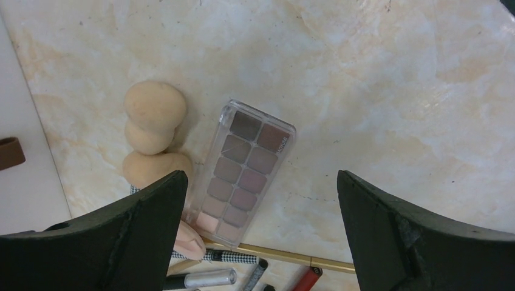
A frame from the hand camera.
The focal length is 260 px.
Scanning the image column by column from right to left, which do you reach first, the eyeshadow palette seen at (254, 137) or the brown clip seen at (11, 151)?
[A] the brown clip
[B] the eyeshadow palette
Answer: [B] the eyeshadow palette
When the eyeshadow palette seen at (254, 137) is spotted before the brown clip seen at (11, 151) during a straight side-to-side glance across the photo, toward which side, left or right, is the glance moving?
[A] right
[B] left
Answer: [B] left
